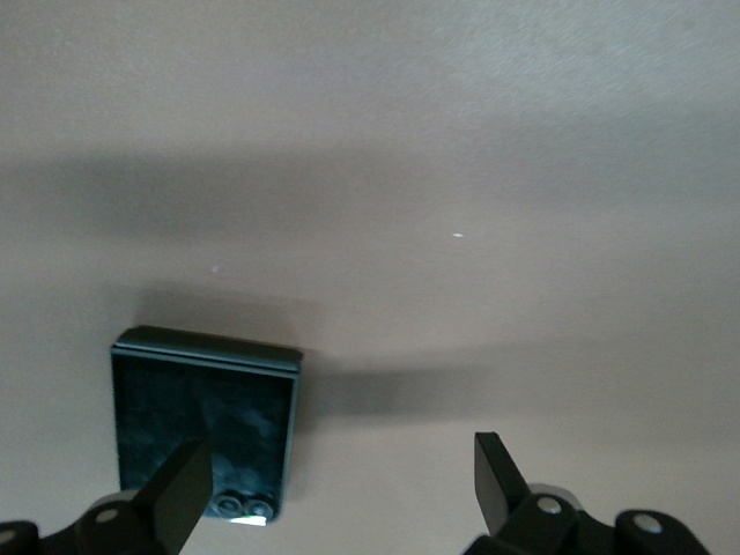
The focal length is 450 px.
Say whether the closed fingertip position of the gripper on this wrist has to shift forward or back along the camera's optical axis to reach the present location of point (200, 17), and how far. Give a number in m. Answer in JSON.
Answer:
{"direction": "back", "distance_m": 0.019}

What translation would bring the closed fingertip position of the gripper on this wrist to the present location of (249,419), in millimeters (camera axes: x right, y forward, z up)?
(-39, 16, 3)

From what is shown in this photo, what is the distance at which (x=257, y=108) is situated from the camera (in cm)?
15.4

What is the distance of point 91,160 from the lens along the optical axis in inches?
6.32

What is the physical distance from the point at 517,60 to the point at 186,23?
0.110 m

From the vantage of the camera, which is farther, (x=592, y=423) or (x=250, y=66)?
(x=592, y=423)

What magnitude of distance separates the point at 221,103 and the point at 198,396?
4.34 inches

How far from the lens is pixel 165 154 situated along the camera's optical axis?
160mm

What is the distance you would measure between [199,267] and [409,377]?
0.097 meters

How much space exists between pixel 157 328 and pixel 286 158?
87 millimetres

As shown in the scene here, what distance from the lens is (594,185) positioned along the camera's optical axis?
0.163 m

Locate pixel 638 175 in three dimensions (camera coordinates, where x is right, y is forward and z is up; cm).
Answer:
(9.7, 16.2, 3.8)

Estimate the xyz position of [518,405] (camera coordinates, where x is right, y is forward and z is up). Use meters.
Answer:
(0.064, 0.196, -0.055)

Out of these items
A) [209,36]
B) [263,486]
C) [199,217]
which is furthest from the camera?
[263,486]

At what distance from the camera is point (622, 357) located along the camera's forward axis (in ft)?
0.616

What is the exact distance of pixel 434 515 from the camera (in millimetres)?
217

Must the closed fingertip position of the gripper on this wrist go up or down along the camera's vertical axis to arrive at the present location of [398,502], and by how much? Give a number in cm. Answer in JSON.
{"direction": "down", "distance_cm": 4.8}

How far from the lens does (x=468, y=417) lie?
0.198 metres

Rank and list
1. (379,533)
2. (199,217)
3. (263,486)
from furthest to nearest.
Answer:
1. (379,533)
2. (263,486)
3. (199,217)

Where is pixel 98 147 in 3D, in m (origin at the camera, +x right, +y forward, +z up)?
(-0.098, 0.159, 0.047)

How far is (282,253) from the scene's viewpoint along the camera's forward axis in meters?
0.173

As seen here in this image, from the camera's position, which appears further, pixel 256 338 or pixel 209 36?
pixel 256 338

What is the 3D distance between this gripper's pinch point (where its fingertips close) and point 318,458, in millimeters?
50

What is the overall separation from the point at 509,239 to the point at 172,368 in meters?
0.137

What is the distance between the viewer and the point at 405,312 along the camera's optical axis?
0.593 feet

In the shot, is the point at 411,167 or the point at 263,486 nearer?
the point at 411,167

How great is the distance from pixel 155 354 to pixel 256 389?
0.129 feet
